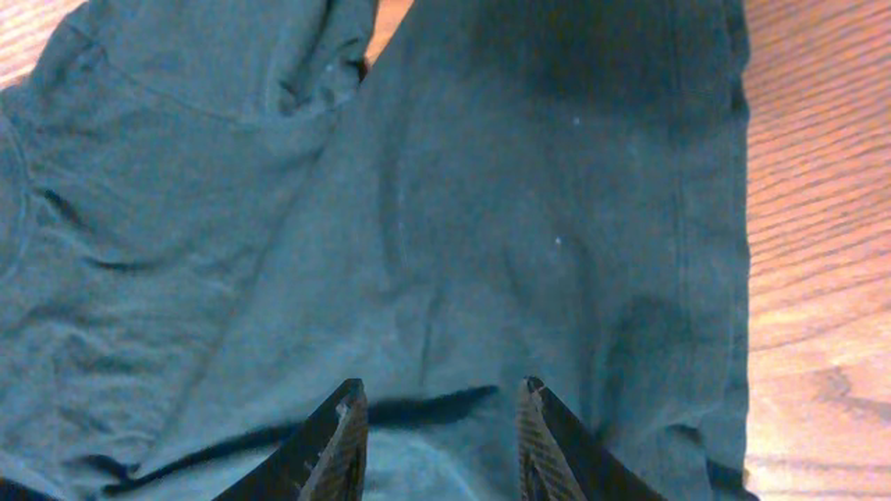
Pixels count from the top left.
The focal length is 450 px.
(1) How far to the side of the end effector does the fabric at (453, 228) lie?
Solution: 0.005m to the right.
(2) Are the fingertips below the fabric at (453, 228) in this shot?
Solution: Yes.
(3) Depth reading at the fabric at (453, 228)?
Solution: 0.230m.
